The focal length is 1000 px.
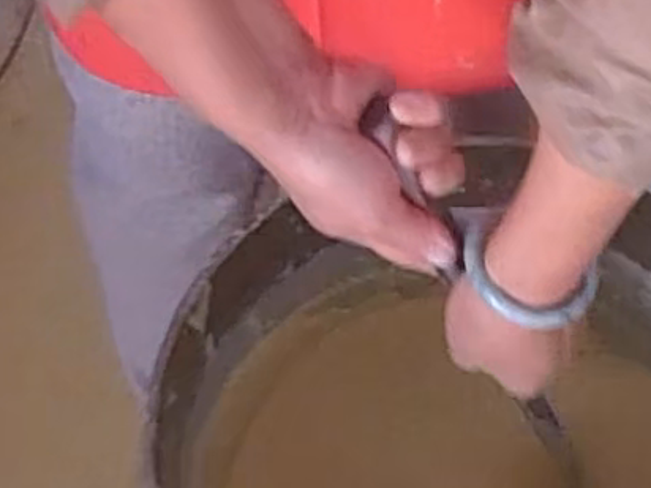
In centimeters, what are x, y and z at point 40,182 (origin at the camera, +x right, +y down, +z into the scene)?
(-32.5, -6.8, 121.4)

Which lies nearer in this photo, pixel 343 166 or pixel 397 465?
pixel 343 166

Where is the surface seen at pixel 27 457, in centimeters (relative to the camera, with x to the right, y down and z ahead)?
(-30.9, 22.5, 107.8)

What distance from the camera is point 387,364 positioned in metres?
0.745

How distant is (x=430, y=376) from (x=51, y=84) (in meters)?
0.706

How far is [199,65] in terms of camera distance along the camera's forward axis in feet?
1.340

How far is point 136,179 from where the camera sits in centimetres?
67.5

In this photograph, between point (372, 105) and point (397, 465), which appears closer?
point (372, 105)

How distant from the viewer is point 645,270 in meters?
0.625

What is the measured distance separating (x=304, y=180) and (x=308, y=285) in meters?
0.220

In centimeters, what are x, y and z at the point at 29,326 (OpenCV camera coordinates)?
(-32.3, 9.3, 114.6)

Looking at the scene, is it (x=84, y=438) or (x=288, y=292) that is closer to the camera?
(x=288, y=292)

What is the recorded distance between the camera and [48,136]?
1230 millimetres

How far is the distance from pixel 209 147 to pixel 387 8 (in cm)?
14.9

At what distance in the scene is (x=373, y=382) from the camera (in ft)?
2.431

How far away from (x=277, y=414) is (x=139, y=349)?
19.3cm

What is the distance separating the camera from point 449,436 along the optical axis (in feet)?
2.397

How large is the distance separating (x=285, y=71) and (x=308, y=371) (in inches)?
13.86

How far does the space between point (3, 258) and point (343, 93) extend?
813 mm

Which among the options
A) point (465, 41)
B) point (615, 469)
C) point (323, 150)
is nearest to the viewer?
point (323, 150)

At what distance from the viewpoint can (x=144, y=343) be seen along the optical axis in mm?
858

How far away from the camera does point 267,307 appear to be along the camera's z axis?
2.122 feet

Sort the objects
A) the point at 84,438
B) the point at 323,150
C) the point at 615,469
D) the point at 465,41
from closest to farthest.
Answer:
the point at 323,150
the point at 465,41
the point at 615,469
the point at 84,438
